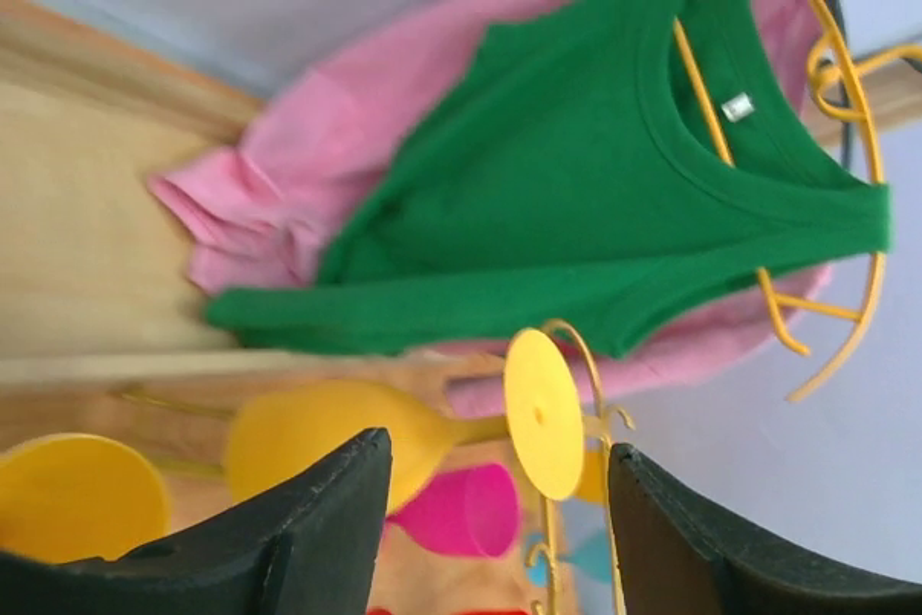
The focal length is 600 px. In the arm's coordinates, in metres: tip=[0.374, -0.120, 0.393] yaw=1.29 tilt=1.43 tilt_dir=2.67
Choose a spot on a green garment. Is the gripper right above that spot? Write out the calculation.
Green garment: pixel (561, 190)
Going straight down, the gripper lands at: (62, 542)
Offset right in the image ≈ 0.199 m
Offset up in the image ≈ 0.287 m
Image right, in the arm's axes = (cos(yaw), sin(yaw)) = (cos(1.29), sin(1.29)) = (0.277, 0.961)
Image up, in the arm's axes = (-sin(yaw), cos(yaw)) = (-0.961, 0.277)
Move = offset right × image right + offset up × image up = 0.199 × (0.277, 0.961) + 0.287 × (-0.961, 0.277) = (-0.221, 0.271) m
Target = tip + move = (0.374, -0.120) + (-0.221, 0.271) = (0.153, 0.151) m
Distance to move = √((-0.221)² + 0.271²) = 0.350 m
Lined up (within 0.02 m)? 0.350 ≥ 0.02, so no
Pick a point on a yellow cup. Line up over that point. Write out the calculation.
Yellow cup: pixel (83, 496)
Going straight down, the gripper lands at: (62, 542)
Offset right in the image ≈ -0.003 m
Offset up in the image ≈ 0.021 m
Image right, in the arm's axes = (cos(yaw), sin(yaw)) = (cos(1.29), sin(1.29)) = (0.277, 0.961)
Image up, in the arm's axes = (-sin(yaw), cos(yaw)) = (-0.961, 0.277)
Move = offset right × image right + offset up × image up = -0.003 × (0.277, 0.961) + 0.021 × (-0.961, 0.277) = (-0.021, 0.003) m
Target = tip + move = (0.374, -0.120) + (-0.021, 0.003) = (0.353, -0.117) m
Distance to move = √((-0.021)² + 0.003²) = 0.021 m
Lined up to begin with (within 0.02 m)? 0.021 ≥ 0.02, so no
